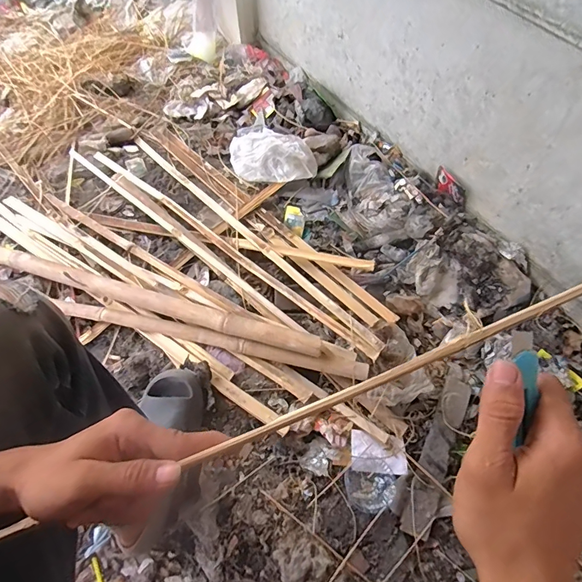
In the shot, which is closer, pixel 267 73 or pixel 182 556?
pixel 182 556

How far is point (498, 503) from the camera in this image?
8.79 inches

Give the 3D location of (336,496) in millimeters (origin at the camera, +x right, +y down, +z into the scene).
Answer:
(80, 363, 705)

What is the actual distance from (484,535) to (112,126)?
1248 millimetres

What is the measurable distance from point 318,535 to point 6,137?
1266 millimetres

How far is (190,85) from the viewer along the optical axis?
1.247 meters

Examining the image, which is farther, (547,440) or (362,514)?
(362,514)

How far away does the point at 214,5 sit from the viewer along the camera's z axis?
1.250m

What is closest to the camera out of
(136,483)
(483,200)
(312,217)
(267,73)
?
(136,483)

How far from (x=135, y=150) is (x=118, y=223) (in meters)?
0.247

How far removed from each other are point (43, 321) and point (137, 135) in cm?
91.8

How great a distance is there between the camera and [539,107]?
2.235 feet

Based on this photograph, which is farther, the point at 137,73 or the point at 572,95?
the point at 137,73

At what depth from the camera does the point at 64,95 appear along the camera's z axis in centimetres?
114.5

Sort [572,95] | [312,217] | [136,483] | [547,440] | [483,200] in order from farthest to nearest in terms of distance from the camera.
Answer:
[312,217] > [483,200] > [572,95] > [136,483] > [547,440]

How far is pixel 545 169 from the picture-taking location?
0.727m

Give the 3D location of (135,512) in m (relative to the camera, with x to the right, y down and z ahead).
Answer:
(-0.109, 0.155, 0.278)

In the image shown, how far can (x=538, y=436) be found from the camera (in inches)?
9.39

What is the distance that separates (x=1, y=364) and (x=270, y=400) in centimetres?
51.5

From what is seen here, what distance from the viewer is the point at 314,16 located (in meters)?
1.032

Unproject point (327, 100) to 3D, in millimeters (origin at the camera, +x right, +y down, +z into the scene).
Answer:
(104, -548, 1144)

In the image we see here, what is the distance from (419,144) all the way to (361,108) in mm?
202

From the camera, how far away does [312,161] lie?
104.1cm
